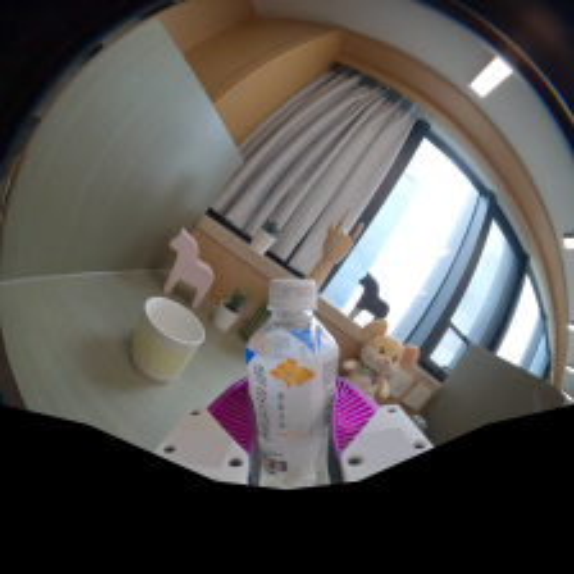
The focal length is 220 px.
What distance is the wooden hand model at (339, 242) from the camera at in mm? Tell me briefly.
Looks like 688 millimeters.
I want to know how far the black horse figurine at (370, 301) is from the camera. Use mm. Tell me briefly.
Looks like 672 millimeters.
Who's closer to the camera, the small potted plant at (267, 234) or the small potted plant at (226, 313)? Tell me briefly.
Looks like the small potted plant at (226, 313).
